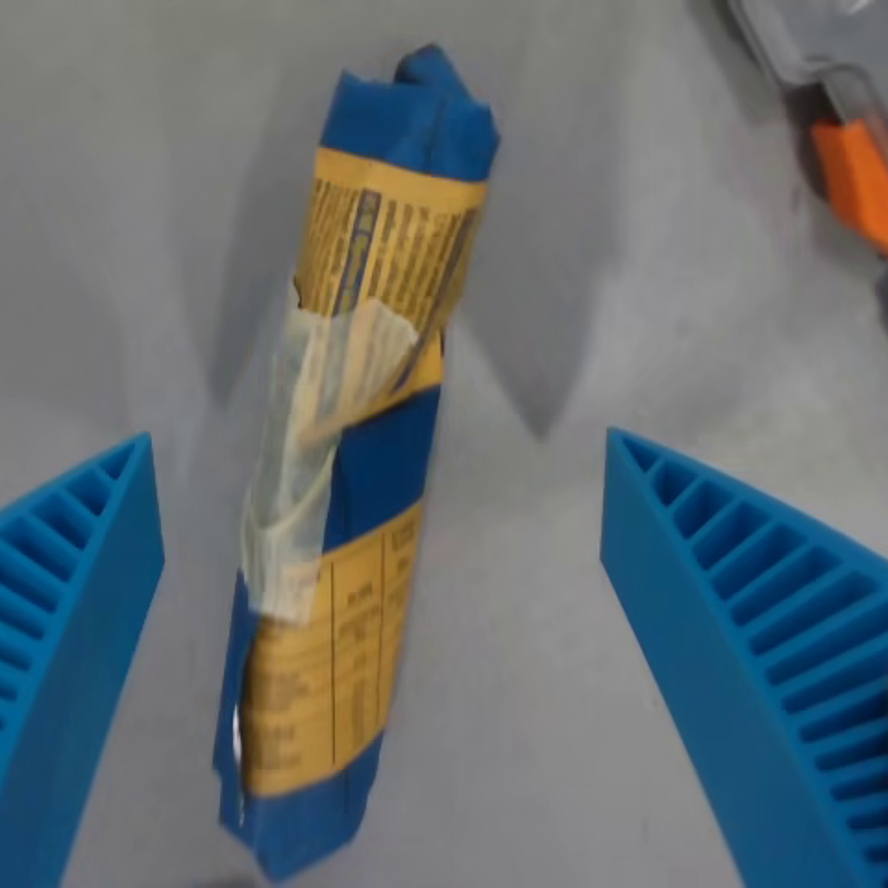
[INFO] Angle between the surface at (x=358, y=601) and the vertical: 40°
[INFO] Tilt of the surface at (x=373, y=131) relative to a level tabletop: 42°
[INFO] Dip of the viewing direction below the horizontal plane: 69°
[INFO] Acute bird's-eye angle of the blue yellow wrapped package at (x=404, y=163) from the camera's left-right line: 80°
